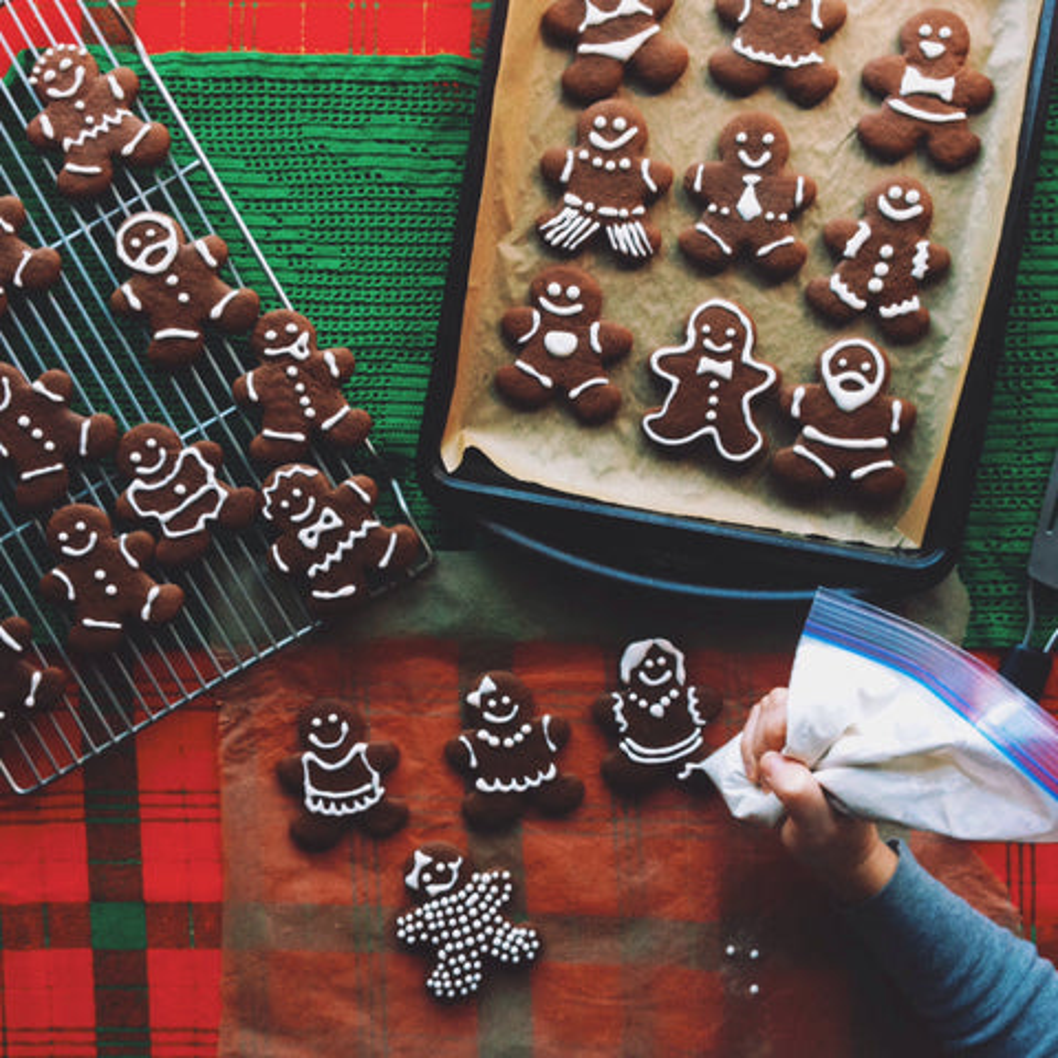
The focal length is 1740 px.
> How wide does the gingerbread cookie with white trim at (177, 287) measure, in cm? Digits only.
6.2
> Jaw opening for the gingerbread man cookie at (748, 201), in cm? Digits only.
6.2
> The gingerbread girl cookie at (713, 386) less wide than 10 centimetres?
yep
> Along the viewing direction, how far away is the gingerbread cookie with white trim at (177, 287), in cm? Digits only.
89.5
